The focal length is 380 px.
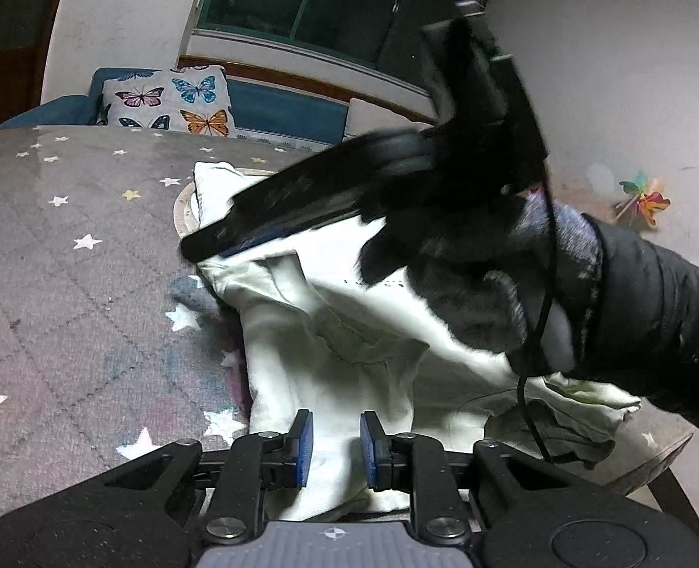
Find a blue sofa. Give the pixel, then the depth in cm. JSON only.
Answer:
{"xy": [282, 111], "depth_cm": 183.2}

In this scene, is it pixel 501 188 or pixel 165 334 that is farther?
pixel 165 334

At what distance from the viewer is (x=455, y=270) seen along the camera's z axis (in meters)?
0.17

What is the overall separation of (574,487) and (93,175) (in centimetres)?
47.6

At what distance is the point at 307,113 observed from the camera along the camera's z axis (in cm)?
188.3

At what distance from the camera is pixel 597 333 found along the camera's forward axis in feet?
0.55

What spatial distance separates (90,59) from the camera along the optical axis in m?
1.40

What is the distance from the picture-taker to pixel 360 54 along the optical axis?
2.52m

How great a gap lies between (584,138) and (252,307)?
87.94 inches

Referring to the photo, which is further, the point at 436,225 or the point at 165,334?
the point at 165,334

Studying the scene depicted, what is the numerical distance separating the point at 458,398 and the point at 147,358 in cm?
17.5

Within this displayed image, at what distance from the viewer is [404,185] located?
0.15 m

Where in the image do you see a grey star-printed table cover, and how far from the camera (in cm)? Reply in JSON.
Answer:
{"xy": [45, 287], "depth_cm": 18.8}

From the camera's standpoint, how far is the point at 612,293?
163 millimetres

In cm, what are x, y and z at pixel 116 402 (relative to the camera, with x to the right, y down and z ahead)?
(-11.0, 5.3, 14.8)

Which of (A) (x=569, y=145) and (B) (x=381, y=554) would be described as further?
(A) (x=569, y=145)

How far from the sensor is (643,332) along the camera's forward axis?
16.2 cm

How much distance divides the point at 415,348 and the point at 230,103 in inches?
68.59

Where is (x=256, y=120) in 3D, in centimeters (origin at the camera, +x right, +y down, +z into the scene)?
(-47.3, -85.9, 180.0)
